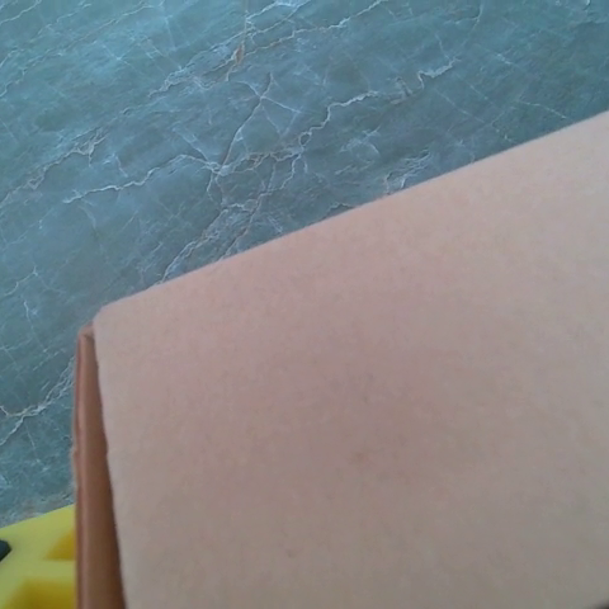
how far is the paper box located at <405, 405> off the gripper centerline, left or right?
right by 1.4 cm

